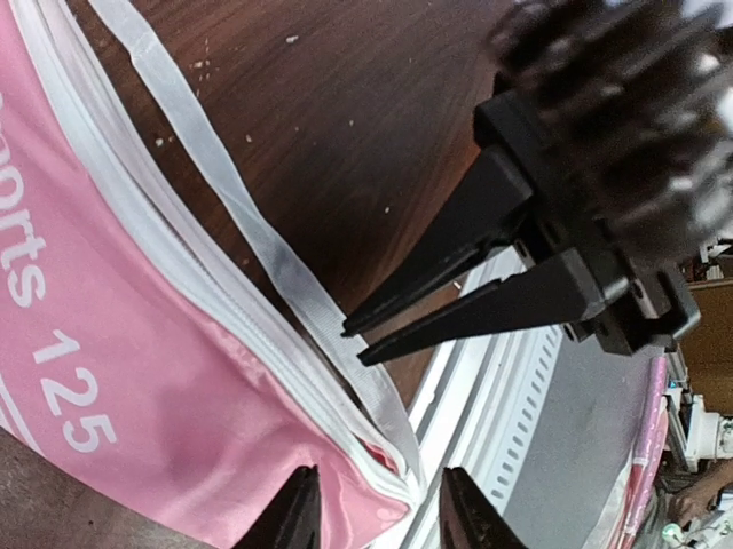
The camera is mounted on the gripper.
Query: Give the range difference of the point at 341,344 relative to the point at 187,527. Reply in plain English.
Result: By about 6.0 centimetres.
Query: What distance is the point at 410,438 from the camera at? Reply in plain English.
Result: Estimated at 20.4 centimetres.
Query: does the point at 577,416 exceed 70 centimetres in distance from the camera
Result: no
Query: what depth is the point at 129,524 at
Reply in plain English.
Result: I'd say 11.9 centimetres.
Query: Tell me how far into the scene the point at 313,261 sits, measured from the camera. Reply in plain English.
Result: It's roughly 18.7 centimetres from the lens.
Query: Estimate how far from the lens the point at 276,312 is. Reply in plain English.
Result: It's roughly 16.9 centimetres from the lens.
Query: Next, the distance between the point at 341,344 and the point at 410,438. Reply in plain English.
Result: I get 6.9 centimetres.
